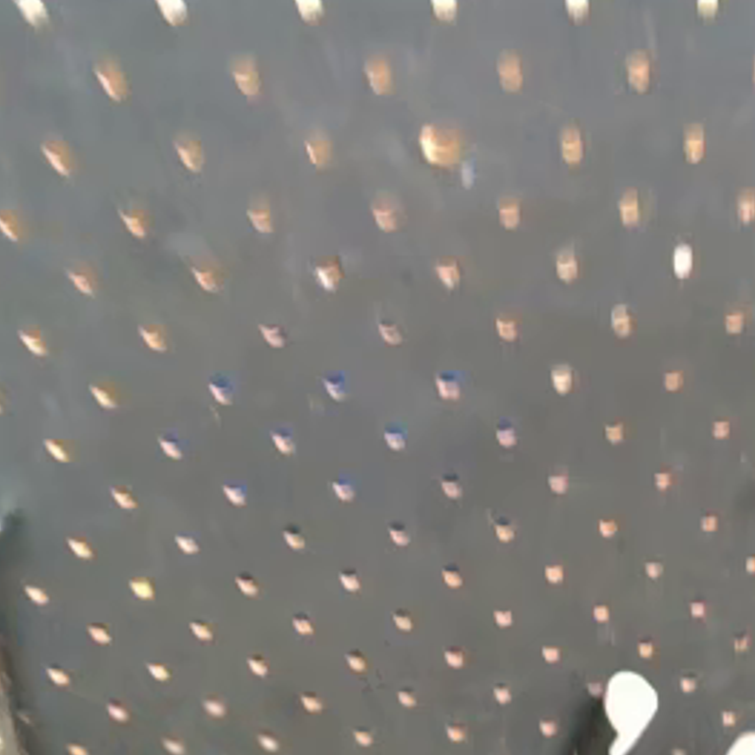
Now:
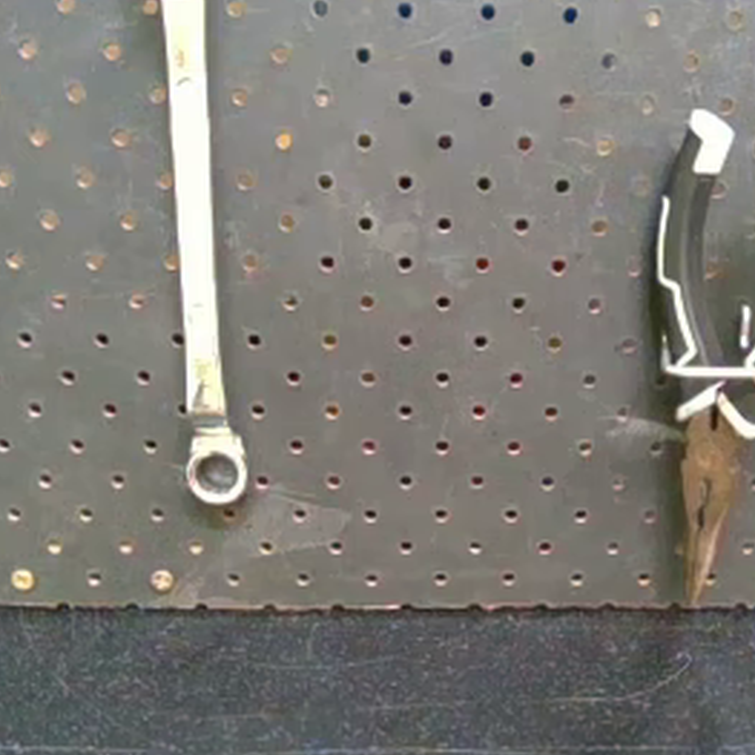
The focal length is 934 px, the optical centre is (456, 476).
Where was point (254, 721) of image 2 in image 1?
out of view
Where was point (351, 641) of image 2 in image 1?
out of view
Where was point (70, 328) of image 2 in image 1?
out of view
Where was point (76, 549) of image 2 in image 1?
out of view
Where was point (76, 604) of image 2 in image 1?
out of view
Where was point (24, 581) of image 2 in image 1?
out of view
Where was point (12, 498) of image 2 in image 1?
out of view
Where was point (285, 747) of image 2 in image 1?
out of view
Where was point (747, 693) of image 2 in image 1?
out of view
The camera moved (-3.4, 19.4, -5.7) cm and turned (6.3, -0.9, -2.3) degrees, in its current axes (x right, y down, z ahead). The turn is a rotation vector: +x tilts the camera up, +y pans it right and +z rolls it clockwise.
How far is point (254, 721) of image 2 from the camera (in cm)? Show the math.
Same point in image 1: out of view, so can't triangulate
Estimated depth ≈ 30.7 cm
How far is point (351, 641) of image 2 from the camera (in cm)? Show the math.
Same point in image 1: out of view, so can't triangulate
Estimated depth ≈ 34.3 cm
